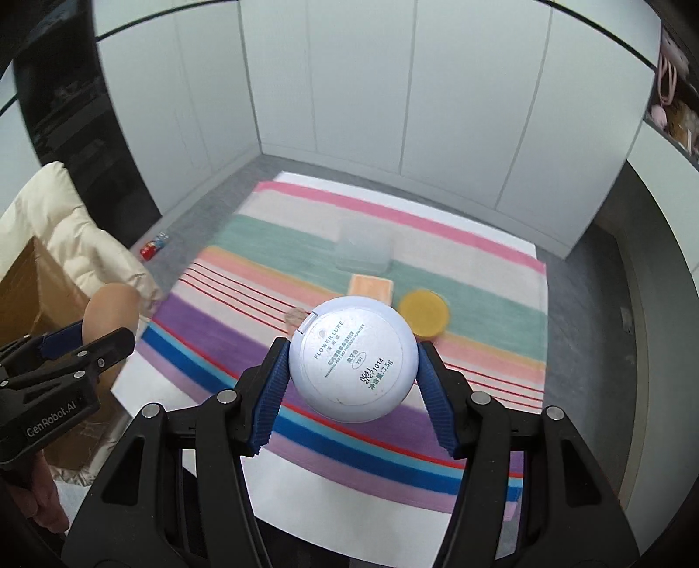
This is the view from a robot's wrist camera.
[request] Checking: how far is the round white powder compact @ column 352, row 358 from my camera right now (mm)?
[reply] 105
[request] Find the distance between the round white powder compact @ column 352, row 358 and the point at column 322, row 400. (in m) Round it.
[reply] 0.02
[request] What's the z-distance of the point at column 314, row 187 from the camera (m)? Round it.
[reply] 0.51
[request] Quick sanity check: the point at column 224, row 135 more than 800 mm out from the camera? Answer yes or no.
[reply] Yes.
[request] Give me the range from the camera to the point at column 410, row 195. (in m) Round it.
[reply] 1.23
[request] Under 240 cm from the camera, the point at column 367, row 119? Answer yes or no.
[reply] Yes.
